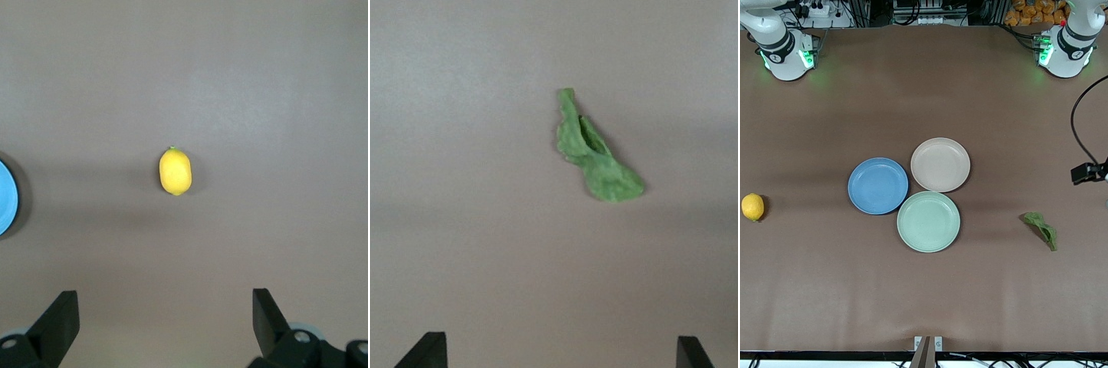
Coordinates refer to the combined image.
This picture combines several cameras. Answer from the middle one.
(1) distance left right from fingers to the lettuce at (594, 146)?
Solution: 1.8 cm right.
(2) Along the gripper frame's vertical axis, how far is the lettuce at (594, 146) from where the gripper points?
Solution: 10.5 cm up.
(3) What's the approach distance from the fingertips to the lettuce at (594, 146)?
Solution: 27.5 cm.
